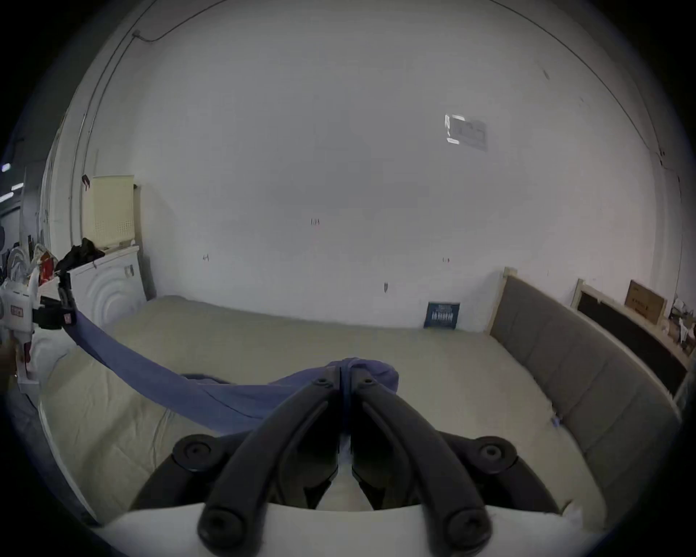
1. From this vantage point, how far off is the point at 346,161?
It's 793 mm away.
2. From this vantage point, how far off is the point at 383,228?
It's 869 mm away.
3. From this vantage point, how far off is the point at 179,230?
It's 933 mm away.
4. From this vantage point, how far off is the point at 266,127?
It's 754 mm away.
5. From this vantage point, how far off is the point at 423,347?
It's 782 mm away.
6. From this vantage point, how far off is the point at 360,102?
It's 701 mm away.
